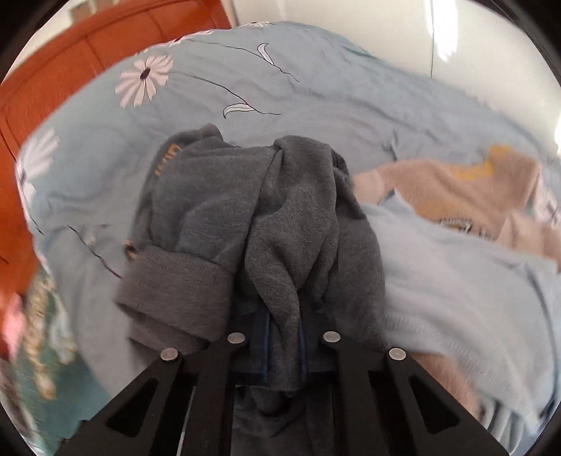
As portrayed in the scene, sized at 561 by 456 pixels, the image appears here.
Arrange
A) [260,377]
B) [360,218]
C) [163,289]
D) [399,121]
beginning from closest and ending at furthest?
[260,377] → [163,289] → [360,218] → [399,121]

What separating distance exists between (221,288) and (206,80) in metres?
0.460

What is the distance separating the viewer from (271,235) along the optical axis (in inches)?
3.92

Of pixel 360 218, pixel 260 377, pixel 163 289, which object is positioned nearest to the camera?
pixel 260 377

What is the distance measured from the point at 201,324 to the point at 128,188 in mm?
248

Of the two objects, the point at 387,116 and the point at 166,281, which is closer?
the point at 166,281

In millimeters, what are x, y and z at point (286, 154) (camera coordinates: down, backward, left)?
(-53, -126, -4)

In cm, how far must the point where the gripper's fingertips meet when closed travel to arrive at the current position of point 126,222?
19.5

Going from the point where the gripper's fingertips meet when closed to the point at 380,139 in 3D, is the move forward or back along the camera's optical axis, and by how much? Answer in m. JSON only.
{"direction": "forward", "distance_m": 0.136}

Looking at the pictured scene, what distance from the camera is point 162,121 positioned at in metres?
0.300

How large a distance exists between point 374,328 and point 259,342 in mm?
52

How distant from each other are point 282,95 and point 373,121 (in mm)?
198

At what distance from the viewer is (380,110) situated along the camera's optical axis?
0.290 m

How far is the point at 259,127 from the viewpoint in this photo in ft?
0.995

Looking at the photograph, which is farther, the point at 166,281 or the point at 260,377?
the point at 166,281

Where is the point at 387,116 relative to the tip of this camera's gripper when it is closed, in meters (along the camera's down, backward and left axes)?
(-0.238, -0.150, -0.174)

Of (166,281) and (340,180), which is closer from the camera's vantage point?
(166,281)

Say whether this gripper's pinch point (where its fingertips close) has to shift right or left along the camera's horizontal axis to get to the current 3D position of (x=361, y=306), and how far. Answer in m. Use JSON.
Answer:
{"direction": "right", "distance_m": 0.037}

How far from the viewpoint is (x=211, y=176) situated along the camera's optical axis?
0.388 feet

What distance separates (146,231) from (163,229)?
16mm

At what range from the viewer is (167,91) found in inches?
12.43

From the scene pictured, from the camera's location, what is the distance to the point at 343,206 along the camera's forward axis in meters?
0.124

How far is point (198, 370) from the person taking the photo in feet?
0.202

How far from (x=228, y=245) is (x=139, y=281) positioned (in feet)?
0.177

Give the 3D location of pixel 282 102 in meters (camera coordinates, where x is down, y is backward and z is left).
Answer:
(-0.259, -0.346, -0.005)

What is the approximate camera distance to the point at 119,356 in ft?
0.584

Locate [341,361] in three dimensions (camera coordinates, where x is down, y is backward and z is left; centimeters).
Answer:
(4.1, -6.2, -2.1)
